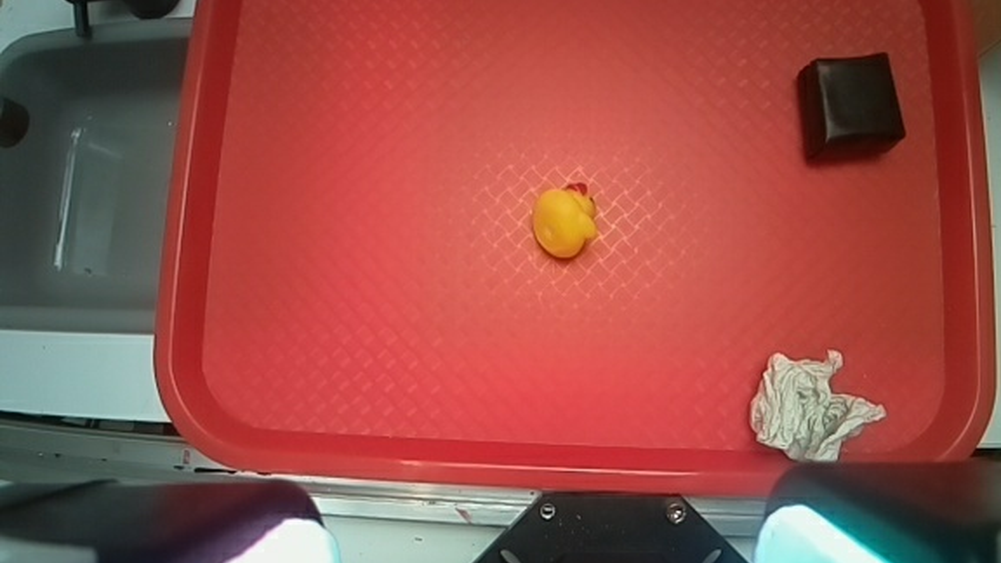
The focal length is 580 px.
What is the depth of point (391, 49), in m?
0.304
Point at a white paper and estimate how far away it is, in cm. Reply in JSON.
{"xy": [810, 404], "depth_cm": 26.0}
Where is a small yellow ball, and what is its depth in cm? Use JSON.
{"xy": [565, 221], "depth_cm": 27.6}
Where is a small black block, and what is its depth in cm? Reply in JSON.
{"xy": [850, 105], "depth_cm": 27.8}
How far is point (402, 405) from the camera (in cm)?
28.5
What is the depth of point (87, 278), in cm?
31.7
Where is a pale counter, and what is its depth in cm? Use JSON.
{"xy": [398, 555], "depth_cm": 28.8}
